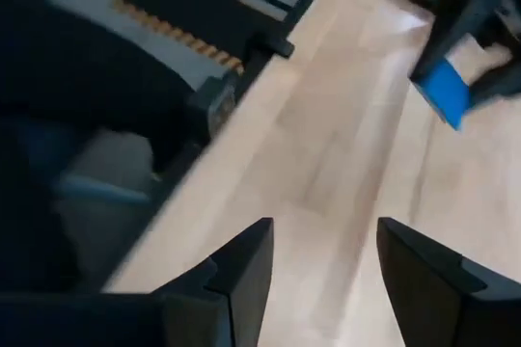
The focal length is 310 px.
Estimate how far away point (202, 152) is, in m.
0.320
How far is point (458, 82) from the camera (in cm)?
20.1
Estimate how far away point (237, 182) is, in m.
0.313
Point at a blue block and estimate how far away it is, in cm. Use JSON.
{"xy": [444, 90], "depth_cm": 19.2}
